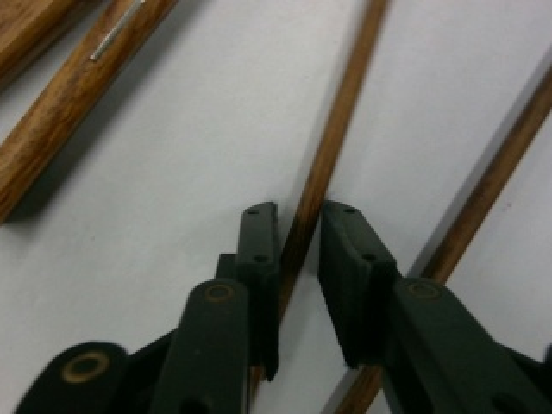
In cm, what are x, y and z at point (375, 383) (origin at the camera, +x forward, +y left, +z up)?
(10.1, -2.7, -4.8)

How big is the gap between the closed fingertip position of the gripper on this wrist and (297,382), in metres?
0.047

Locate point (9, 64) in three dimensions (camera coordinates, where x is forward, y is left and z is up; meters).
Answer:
(0.092, 0.067, 0.036)

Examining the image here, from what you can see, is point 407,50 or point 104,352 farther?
point 407,50

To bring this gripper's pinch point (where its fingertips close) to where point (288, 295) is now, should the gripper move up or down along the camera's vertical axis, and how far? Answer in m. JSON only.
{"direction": "down", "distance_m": 0.018}

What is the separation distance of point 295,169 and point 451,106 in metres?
0.046

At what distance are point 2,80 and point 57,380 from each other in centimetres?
8.2

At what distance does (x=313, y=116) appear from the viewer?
104 millimetres

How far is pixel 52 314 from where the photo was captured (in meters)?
0.112

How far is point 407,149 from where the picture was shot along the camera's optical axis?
0.106 metres

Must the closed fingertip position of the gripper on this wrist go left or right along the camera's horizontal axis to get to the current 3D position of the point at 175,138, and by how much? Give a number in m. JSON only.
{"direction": "left", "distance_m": 0.035}

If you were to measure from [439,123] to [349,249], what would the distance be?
0.053m

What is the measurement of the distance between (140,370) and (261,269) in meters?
0.026

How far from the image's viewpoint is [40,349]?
11.3 cm

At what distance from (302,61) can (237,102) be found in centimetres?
2.1

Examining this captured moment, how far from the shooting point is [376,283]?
0.072 meters

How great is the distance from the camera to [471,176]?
107mm

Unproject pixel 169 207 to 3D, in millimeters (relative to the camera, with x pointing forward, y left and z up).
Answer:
(107, 31, 0)

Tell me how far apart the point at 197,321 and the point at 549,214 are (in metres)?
0.105

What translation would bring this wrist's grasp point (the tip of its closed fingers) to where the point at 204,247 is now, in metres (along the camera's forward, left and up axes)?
(-0.004, 0.028, -0.004)

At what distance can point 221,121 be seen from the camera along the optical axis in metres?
0.104

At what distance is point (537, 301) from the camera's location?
0.371 feet

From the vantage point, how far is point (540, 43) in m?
0.102

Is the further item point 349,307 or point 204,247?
point 204,247

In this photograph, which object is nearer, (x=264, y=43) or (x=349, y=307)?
(x=349, y=307)
